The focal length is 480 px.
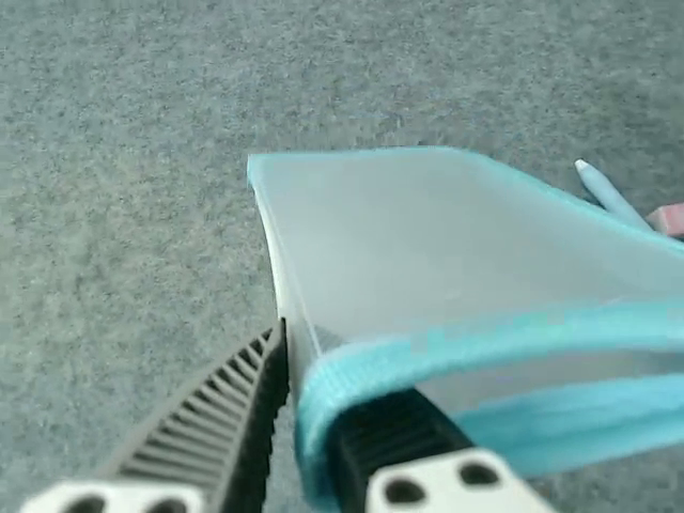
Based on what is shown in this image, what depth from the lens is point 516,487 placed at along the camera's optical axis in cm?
7.2

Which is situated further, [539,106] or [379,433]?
[539,106]

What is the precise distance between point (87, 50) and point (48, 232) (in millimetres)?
122

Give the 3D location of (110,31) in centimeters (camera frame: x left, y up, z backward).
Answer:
(14.6, 15.0, -31.1)

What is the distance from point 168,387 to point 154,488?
182 mm

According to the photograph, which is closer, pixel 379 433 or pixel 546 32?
pixel 379 433

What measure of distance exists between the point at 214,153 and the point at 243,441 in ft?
0.73

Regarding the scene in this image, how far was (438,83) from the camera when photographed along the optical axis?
280 mm

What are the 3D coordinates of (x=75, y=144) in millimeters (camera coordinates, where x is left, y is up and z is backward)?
(157, 72, -288)

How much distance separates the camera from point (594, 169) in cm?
25.5

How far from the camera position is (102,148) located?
28.6 centimetres

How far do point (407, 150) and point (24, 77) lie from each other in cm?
24.8

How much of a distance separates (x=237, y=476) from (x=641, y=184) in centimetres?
25.8

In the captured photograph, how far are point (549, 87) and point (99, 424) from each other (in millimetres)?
300

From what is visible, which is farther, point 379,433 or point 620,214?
point 620,214

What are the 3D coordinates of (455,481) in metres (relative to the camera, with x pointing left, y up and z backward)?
(-0.018, -0.033, -0.074)

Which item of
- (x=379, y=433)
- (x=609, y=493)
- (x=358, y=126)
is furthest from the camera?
(x=358, y=126)

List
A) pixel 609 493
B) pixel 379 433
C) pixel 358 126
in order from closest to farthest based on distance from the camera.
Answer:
pixel 379 433 → pixel 609 493 → pixel 358 126

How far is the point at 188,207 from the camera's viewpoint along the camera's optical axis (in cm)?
27.1

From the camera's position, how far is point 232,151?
10.97 inches

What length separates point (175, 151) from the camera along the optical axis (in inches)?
11.08

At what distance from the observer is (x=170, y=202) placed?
27.2 cm

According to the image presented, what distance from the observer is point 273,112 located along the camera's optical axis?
0.930 feet
